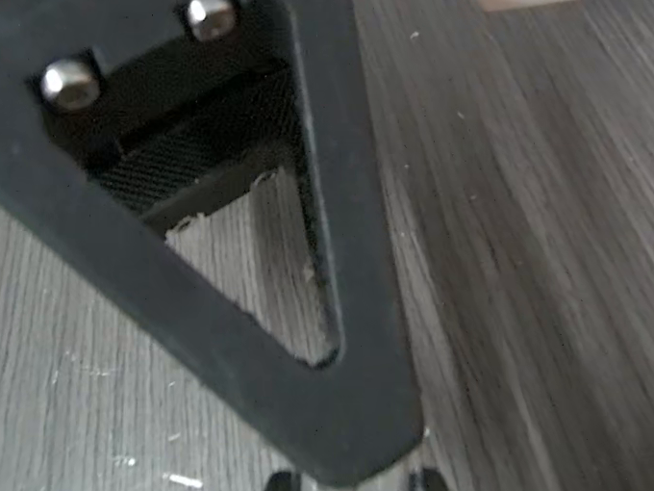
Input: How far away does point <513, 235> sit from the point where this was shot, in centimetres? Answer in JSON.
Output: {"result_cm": 16.3}
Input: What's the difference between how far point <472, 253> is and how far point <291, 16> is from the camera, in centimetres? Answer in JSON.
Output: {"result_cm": 7.4}
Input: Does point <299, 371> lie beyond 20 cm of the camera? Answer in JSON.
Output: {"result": false}
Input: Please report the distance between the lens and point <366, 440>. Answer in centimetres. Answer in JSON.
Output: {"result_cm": 9.2}
